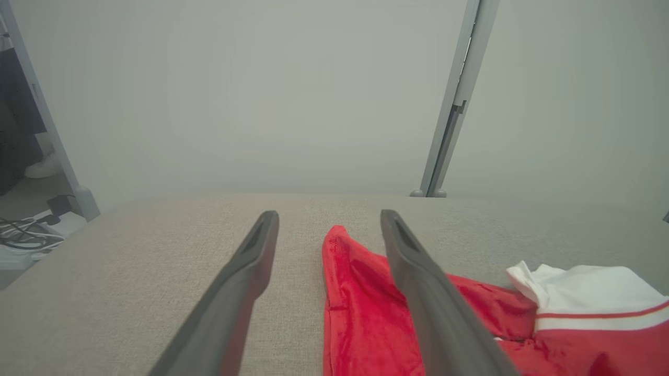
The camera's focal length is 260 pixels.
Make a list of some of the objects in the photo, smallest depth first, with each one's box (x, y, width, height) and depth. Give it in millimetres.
- red and white shirt: [322, 226, 347, 150], 195 mm
- black power adapter: [47, 195, 25, 22], 922 mm

